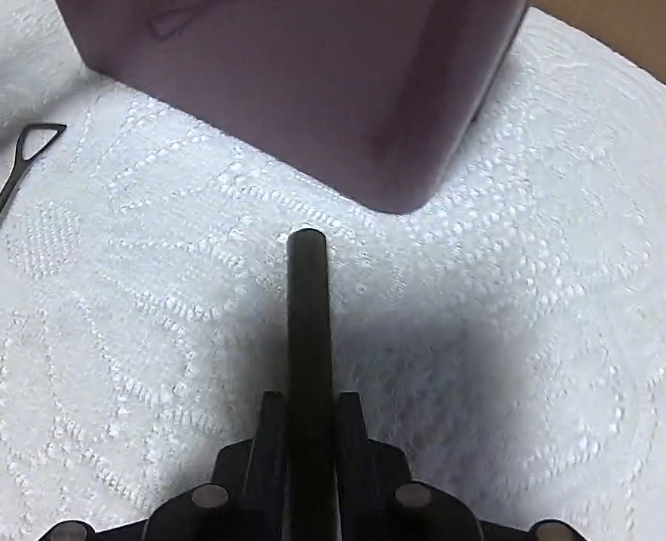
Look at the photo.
<question>what depth is the spot at pixel (121, 297) at
[A] 1.4 in
[B] 5.4 in
[C] 2.8 in</question>
<answer>B</answer>
<question>Give the depth of the spot at pixel (434, 402) relative to the camera.
[A] 5.1 in
[B] 9.9 in</question>
<answer>A</answer>
<question>Between the spot at pixel (304, 180) and the spot at pixel (282, 417), what's closest to the camera?
[A] the spot at pixel (304, 180)
[B] the spot at pixel (282, 417)</question>
<answer>B</answer>
<question>What depth would a depth sensor at the camera report for the spot at pixel (617, 180)?
[A] 6.8 in
[B] 3.4 in</question>
<answer>A</answer>
<question>I want to know how far the spot at pixel (478, 122) is from the camera.
[A] 4.4 in
[B] 7.0 in
[C] 2.8 in
[D] 11.0 in</question>
<answer>B</answer>
<question>Depth estimate for the spot at pixel (472, 470), please.
[A] 9.4 in
[B] 18.2 in
[C] 4.8 in</question>
<answer>C</answer>
